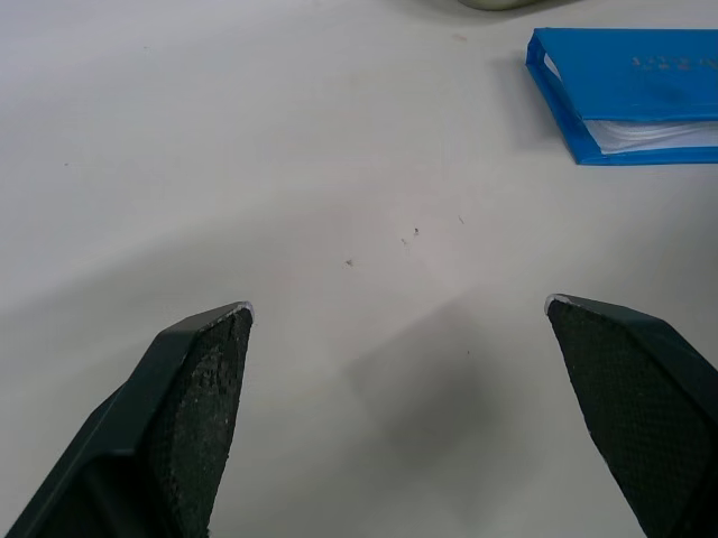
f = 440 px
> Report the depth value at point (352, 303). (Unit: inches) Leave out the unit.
5.7
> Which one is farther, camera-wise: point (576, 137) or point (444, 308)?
point (576, 137)
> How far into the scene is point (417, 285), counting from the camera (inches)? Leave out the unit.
5.8
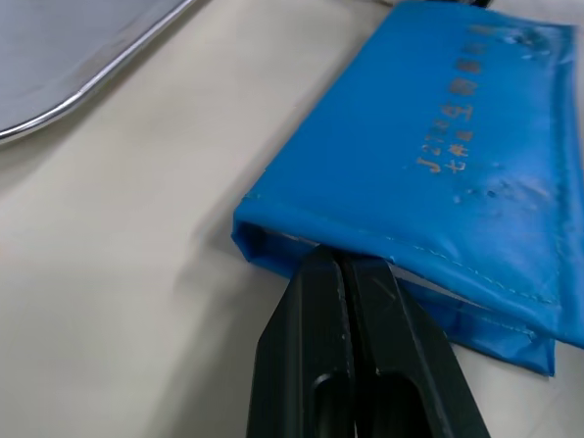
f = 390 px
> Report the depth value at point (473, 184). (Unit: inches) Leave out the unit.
4.1
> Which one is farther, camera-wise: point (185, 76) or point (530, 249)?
point (185, 76)
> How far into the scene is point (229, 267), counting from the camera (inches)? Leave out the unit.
4.2
